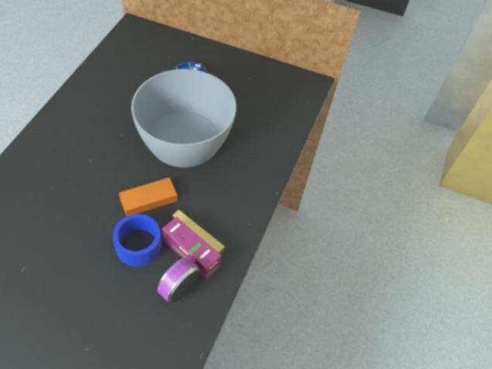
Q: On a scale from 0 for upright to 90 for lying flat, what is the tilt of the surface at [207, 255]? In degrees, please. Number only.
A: 90
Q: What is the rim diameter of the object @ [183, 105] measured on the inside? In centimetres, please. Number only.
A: 22.3
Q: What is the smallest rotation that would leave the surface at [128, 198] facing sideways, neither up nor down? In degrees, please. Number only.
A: 90
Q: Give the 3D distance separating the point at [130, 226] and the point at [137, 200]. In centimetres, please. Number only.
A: 6.4
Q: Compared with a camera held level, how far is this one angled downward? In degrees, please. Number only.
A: 54
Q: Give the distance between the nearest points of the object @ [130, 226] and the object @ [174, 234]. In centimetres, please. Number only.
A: 0.5
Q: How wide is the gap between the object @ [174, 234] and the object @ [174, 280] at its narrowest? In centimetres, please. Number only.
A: 0.9
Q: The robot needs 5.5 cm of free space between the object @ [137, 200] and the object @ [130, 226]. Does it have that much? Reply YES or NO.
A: NO.
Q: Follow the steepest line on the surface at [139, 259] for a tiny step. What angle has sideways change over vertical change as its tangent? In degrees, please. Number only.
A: 0
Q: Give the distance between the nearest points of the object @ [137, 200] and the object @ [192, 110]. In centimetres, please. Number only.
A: 3.8
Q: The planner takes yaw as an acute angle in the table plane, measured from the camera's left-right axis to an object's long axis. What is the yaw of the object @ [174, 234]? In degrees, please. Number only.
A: 42
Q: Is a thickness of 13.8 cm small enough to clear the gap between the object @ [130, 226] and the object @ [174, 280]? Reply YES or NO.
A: NO.
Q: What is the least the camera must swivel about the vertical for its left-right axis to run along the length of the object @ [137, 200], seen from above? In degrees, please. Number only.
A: 24
